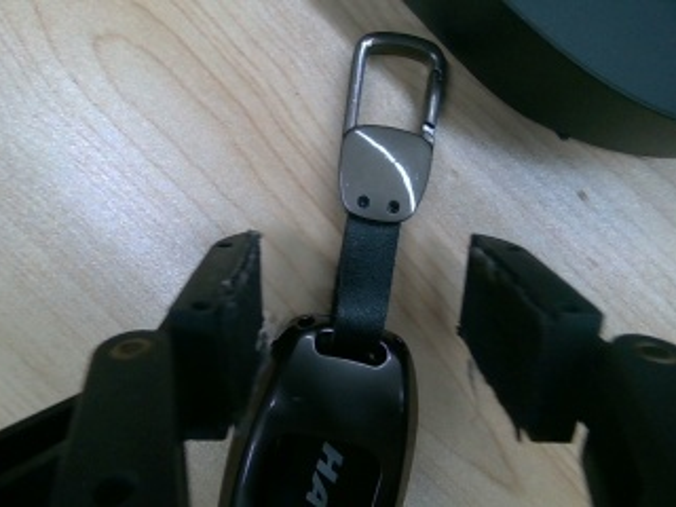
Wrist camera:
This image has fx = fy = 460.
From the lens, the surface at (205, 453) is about 11.3 cm away.
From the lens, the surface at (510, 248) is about 8.9 cm away.
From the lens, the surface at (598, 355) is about 6.8 cm away.
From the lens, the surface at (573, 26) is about 10.7 cm away.
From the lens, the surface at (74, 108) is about 10.6 cm away.
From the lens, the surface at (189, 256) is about 11.1 cm away.
